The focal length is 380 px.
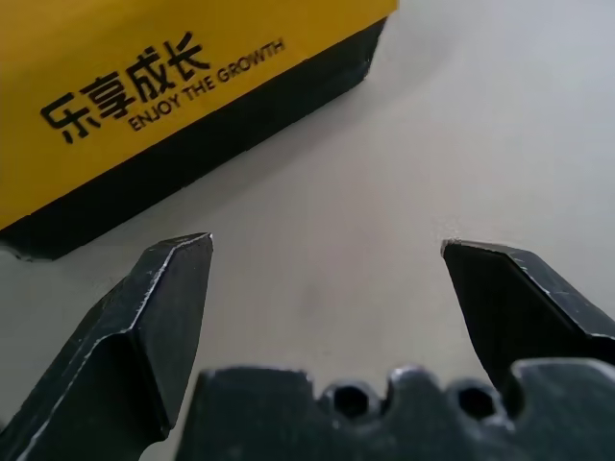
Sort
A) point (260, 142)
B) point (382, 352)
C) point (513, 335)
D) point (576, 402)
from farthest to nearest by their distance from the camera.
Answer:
1. point (260, 142)
2. point (382, 352)
3. point (513, 335)
4. point (576, 402)

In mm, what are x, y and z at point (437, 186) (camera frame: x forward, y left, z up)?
(167, -60, 19)

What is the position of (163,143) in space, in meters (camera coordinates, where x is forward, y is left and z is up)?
(0.153, 0.056, 0.035)

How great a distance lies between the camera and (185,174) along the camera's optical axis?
173 mm

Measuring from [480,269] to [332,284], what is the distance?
73 mm

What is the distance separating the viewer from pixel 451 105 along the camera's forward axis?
0.608 feet

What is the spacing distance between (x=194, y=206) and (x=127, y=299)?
11.3 cm

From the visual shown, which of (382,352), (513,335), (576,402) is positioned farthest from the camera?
(382,352)

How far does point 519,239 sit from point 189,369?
0.138m

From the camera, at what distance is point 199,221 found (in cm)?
16.8

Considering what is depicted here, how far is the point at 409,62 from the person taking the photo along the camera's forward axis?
197 millimetres

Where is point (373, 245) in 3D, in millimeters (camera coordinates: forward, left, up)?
(156, -29, -6)

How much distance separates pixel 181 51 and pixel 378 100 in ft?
0.330

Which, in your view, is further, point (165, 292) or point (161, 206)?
point (161, 206)

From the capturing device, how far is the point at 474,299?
0.280ft

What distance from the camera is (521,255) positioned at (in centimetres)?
7.4

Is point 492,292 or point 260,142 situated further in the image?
point 260,142

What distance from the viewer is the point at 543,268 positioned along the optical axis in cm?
7.0

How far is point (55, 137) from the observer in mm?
123

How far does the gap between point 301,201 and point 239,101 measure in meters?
0.050

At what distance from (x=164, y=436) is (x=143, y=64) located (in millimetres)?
110

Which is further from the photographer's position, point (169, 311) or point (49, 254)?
point (49, 254)

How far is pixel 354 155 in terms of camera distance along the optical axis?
0.178 meters
